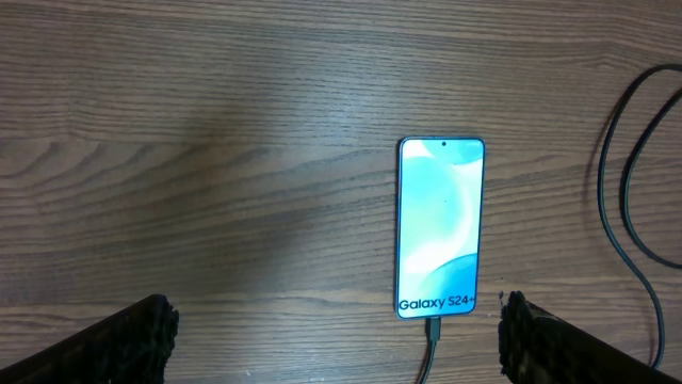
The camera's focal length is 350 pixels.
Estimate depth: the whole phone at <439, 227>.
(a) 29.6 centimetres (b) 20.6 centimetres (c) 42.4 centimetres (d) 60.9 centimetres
(a) 29.6 centimetres
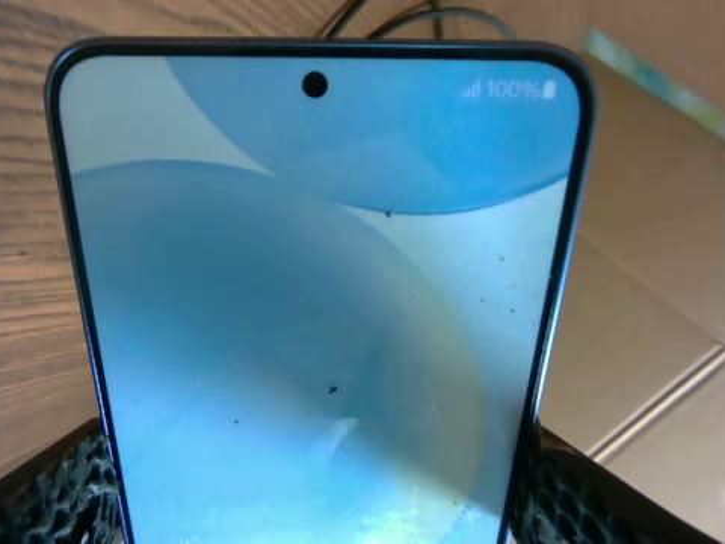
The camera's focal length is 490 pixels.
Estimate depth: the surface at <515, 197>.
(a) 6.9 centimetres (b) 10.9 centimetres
(a) 6.9 centimetres
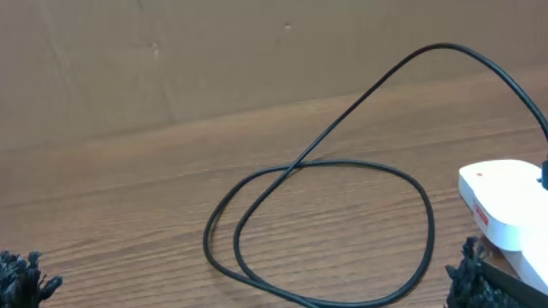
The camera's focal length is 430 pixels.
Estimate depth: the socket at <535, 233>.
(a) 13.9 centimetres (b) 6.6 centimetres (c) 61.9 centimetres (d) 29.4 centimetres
(d) 29.4 centimetres
